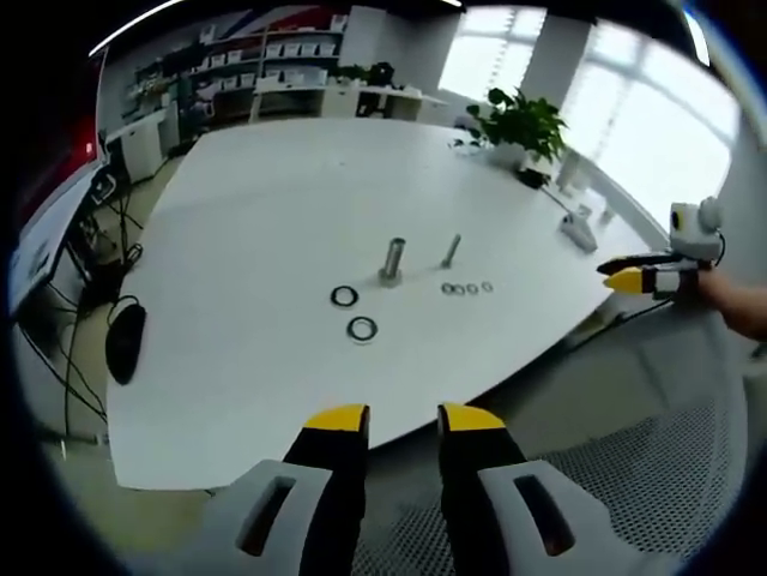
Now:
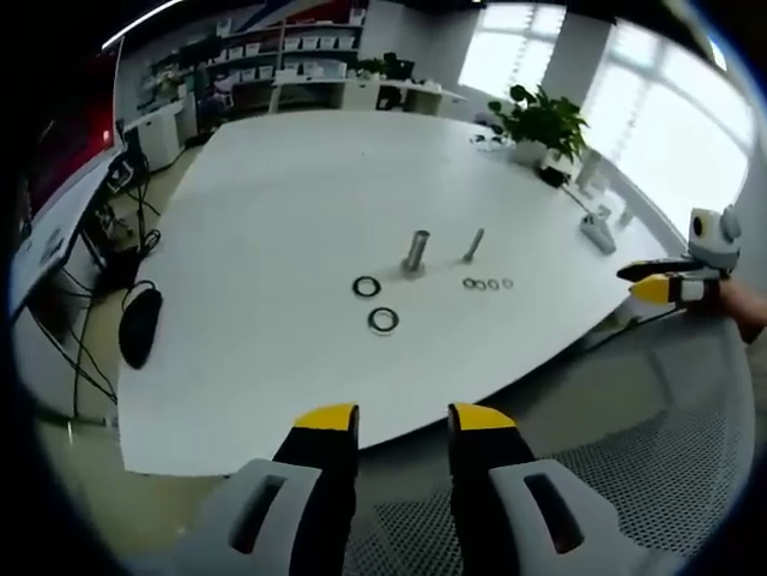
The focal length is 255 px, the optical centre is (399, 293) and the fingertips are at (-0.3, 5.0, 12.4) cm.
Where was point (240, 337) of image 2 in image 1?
[222, 350]
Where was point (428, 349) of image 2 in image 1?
[408, 356]
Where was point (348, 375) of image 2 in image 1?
[329, 384]
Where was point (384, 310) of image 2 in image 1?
[362, 319]
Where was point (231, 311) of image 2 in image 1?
[214, 324]
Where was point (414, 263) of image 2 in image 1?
[391, 271]
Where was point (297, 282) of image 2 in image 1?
[276, 294]
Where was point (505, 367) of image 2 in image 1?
[487, 371]
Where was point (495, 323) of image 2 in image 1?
[475, 327]
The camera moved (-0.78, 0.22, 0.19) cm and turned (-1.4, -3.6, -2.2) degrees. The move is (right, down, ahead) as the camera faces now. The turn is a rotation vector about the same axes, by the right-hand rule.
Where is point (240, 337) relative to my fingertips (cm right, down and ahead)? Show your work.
Match in image 1: (222, 350)
Lens distortion: too large to triangulate
Depth ≈ 23.9 cm
Right of the camera ≈ -17.7 cm
Down from the camera ≈ 4.9 cm
From the fingertips = (right, down, depth) − fingertips = (-17.7, 4.9, 23.9) − (-0.3, 5.0, 12.4) = (-17.4, -0.1, 11.5) cm
If I closed now, would that point be between the fingertips? no
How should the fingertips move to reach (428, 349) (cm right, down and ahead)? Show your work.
Match in image 1: (408, 356)
Lens distortion: small
With the camera's turn undone = (408, 356) rotated by (1.4, 3.6, 2.2) degrees = (422, 350)
Shift in x = 422 − 428 = -6 px, too small to triangulate
Depth ≈ 27.8 cm
Right of the camera ≈ 3.2 cm
Down from the camera ≈ 6.3 cm
From the fingertips = (right, down, depth) − fingertips = (3.2, 6.3, 27.8) − (-0.3, 5.0, 12.4) = (3.5, 1.3, 15.4) cm
If I closed now, would that point be between the fingertips? no
